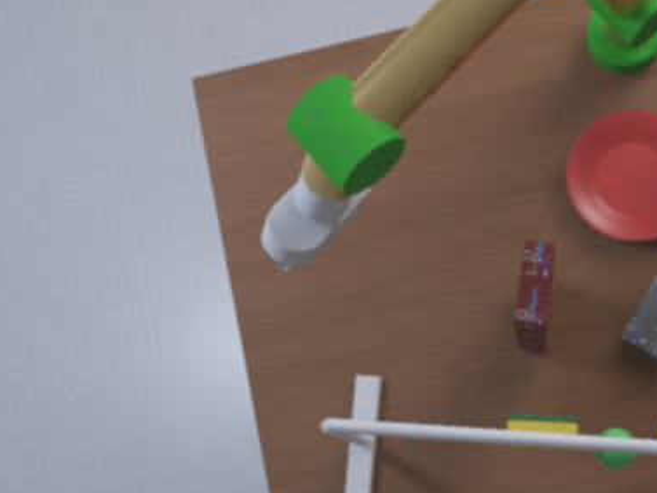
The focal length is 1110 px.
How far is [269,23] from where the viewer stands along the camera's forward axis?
2.524 metres

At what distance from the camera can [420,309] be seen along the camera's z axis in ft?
4.566

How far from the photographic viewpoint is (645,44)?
4.542 feet

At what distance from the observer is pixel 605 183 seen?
1382mm

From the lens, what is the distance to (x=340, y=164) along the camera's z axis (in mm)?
1001
